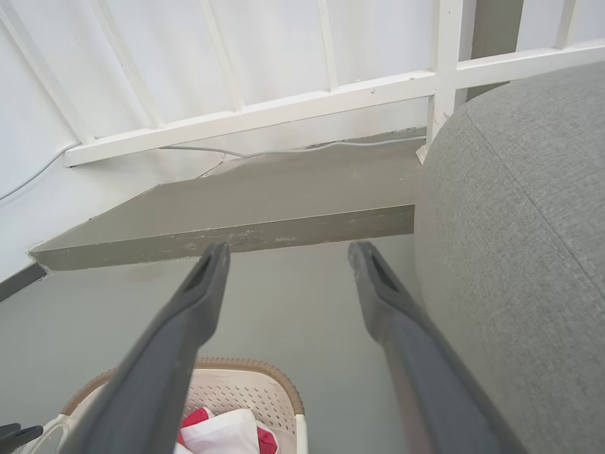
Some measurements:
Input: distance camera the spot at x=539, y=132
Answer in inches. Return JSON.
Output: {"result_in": 8.8}
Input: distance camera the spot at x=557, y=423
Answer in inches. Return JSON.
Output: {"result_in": 5.5}
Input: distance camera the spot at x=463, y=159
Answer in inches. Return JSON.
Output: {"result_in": 10.6}
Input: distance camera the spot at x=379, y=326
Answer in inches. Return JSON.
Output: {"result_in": 3.4}
